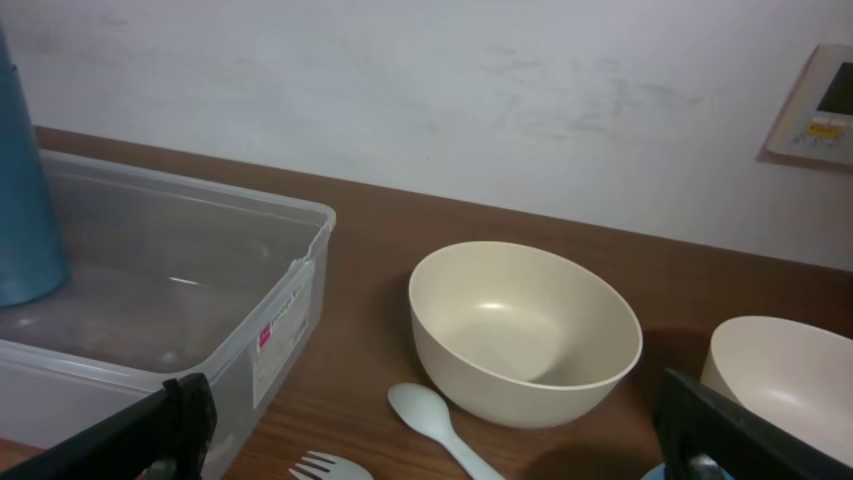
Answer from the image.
Imagine wiping the image blank with a sideways stroke beginning at the left border. Does the blue cup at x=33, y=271 vanish ahead of the centre point?
=> yes
Which way, left or right, is the wrong direction to pan the camera to centre the blue cup?
=> right
